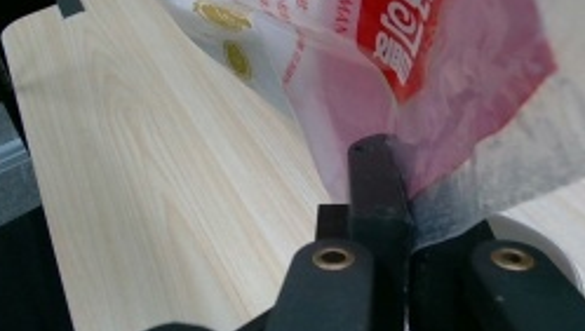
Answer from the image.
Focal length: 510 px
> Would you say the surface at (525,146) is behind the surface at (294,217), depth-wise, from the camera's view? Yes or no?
no
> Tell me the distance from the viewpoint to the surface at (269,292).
approx. 0.269 metres
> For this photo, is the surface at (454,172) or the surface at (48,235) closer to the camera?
the surface at (454,172)
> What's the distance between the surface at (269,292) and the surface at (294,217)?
approx. 0.047 metres
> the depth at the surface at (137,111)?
approx. 0.385 metres
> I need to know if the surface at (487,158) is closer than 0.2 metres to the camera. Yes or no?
yes
